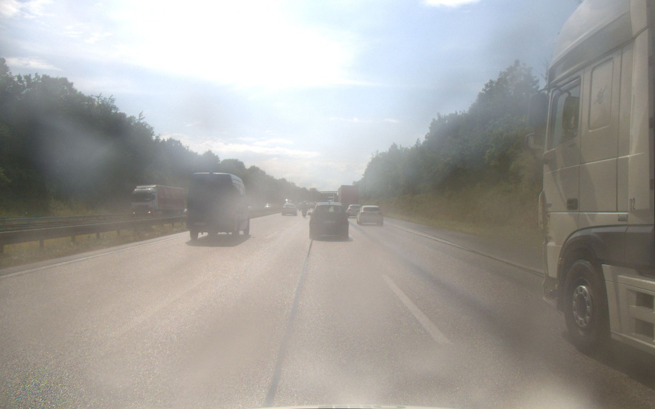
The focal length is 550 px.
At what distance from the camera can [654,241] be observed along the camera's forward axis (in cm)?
466

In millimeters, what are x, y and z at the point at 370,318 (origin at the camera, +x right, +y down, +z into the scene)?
(501, 1487, 7335)

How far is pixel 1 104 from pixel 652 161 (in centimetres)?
7408

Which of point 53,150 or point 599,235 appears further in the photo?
point 53,150

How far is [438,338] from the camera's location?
6.44m

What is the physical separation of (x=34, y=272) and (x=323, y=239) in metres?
13.5

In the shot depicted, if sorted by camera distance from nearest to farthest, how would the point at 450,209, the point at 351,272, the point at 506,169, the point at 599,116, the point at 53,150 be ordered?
the point at 599,116 → the point at 351,272 → the point at 506,169 → the point at 450,209 → the point at 53,150

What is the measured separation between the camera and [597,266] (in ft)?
19.1

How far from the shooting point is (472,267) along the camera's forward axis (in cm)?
1362

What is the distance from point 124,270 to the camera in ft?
40.0

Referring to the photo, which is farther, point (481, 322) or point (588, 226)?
point (481, 322)

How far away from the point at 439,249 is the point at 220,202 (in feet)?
27.5

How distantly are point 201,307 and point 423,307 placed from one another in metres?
3.24

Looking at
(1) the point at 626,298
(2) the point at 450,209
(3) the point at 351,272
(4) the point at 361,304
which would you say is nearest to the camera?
(1) the point at 626,298

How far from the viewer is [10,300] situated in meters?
8.36

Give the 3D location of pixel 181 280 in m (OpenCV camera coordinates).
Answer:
(-2.93, 1.47, 10.66)

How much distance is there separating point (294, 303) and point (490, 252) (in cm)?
1106

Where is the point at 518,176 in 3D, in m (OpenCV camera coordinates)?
(14.28, -1.80, 42.30)

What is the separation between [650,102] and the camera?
15.8 feet

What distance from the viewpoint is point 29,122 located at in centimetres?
6743

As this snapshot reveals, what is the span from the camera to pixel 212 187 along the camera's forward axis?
2109 centimetres

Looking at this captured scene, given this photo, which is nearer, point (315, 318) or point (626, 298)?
point (626, 298)

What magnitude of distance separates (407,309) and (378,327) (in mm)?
1275
